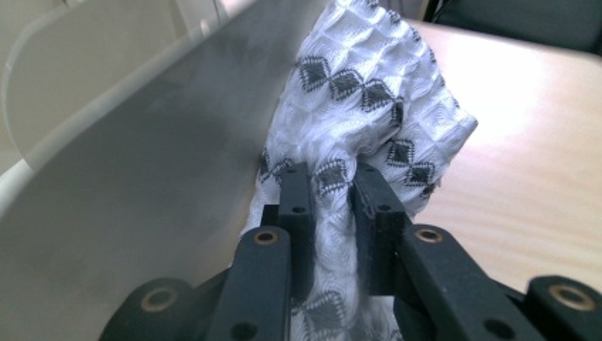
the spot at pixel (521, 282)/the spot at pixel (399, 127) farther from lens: The spot at pixel (521, 282).
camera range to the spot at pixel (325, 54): 9.6 cm.
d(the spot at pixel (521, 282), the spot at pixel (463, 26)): 82.3 cm.
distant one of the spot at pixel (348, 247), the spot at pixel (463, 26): The spot at pixel (463, 26).
